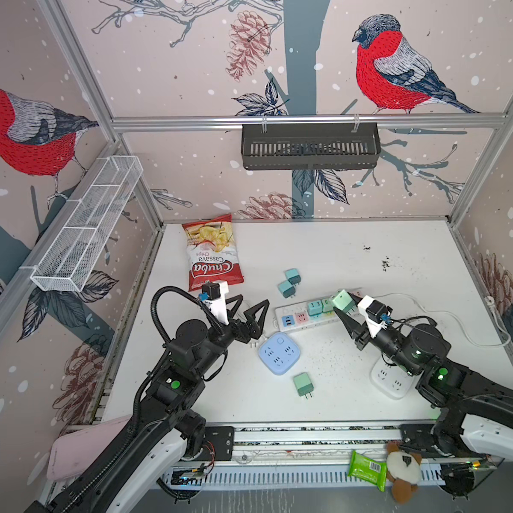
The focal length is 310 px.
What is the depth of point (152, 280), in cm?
107.5
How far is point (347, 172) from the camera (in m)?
1.120
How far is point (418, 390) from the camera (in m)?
0.599
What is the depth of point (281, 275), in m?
1.066
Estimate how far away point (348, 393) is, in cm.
82.6
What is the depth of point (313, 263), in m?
1.094
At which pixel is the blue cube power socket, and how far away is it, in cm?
(278, 350), 87.7 cm
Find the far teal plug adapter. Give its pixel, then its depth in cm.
(293, 274), 104.5 cm
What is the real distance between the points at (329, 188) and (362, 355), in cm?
60.6
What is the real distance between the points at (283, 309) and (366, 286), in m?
0.286
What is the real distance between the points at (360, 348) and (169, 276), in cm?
71.4
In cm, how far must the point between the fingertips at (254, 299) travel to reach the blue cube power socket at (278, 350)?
21.9
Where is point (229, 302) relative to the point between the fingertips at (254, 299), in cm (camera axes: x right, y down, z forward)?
-5.9, 0.7, 0.1
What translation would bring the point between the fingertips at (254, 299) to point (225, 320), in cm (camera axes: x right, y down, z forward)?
-5.0, 3.0, -8.8
